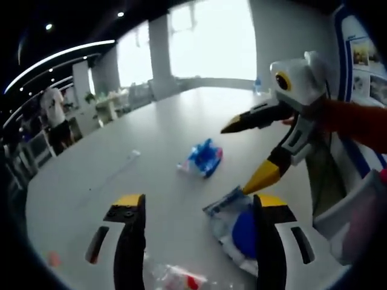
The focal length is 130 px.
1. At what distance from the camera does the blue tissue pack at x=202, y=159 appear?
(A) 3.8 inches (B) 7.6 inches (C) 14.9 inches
C
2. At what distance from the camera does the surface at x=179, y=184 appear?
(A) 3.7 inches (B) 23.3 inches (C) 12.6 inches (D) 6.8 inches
C
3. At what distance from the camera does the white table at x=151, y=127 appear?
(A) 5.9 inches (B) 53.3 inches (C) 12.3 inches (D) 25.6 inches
D
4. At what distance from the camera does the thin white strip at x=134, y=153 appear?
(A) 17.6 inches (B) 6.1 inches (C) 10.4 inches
A
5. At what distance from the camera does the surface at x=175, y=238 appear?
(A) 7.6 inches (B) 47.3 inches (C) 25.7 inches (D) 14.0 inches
A
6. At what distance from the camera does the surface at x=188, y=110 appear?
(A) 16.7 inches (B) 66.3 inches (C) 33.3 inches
C
